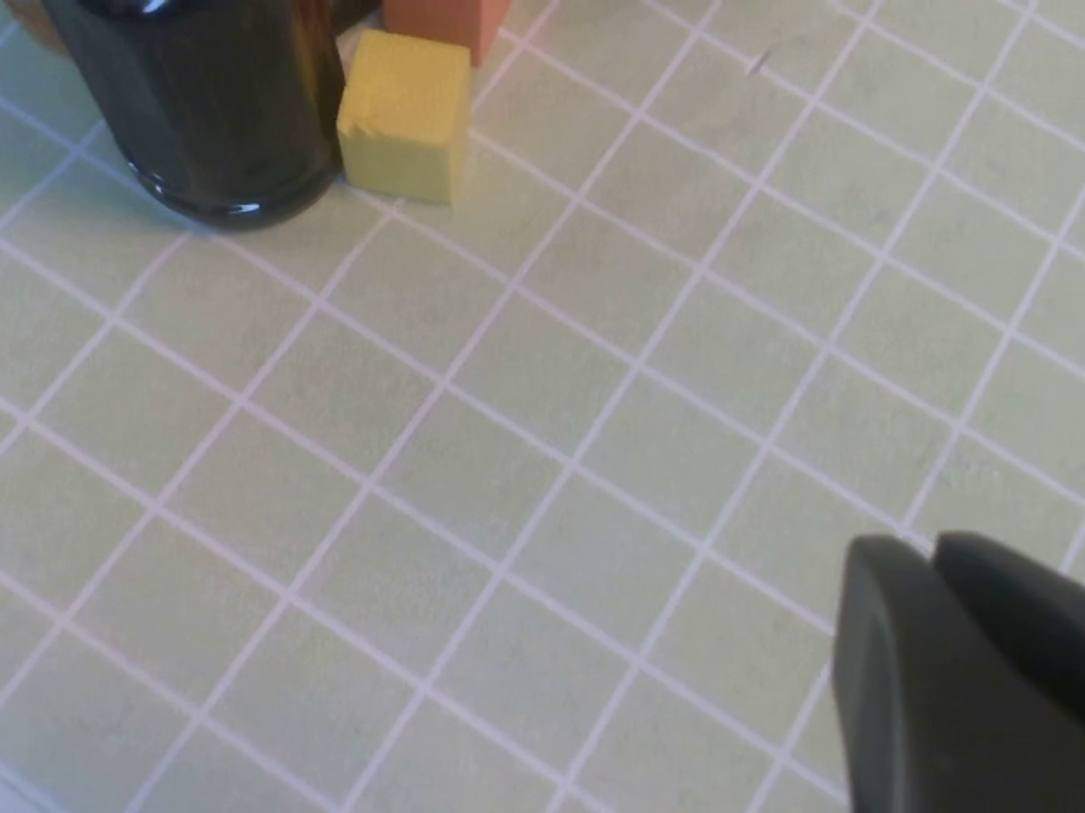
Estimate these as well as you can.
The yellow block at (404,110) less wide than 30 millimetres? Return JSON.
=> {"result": false}
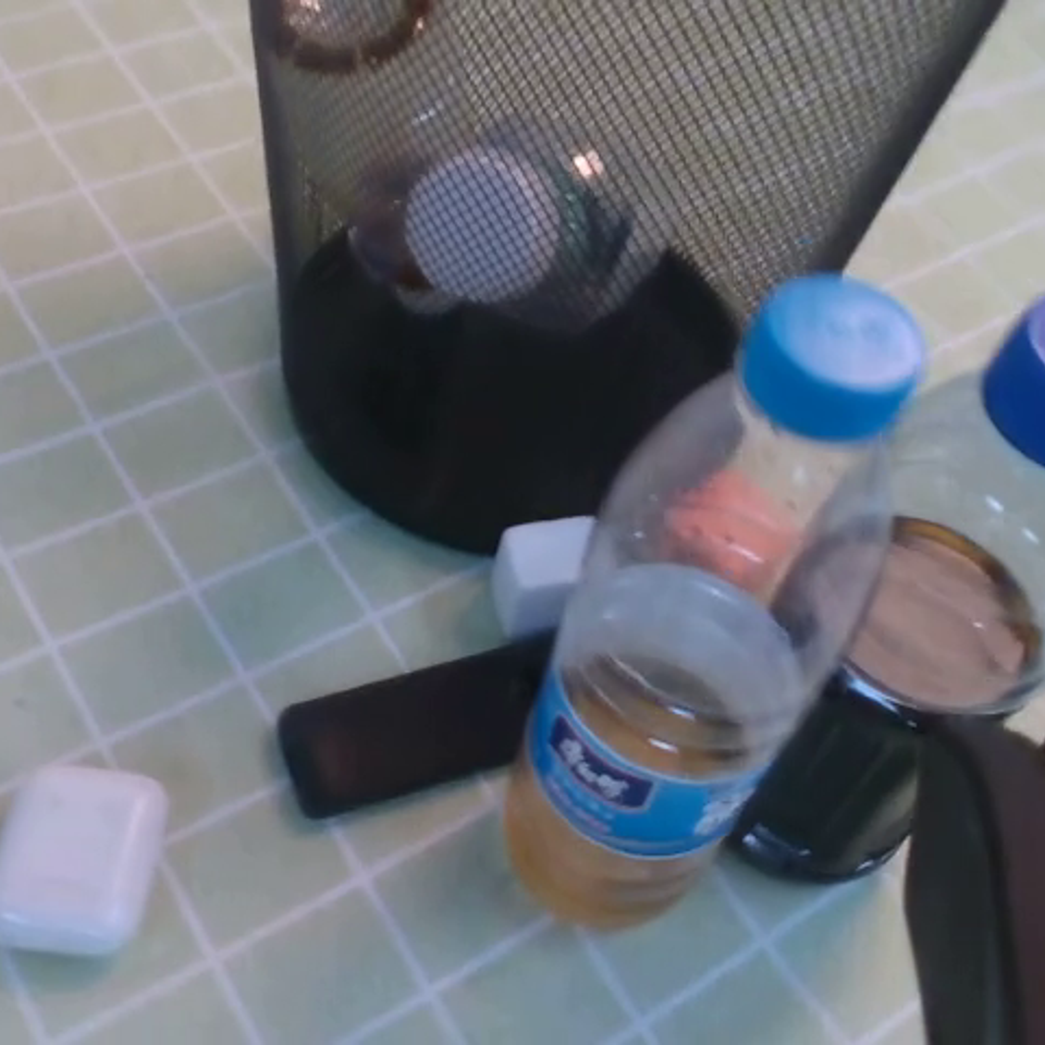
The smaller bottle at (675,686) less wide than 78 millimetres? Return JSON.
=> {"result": true}
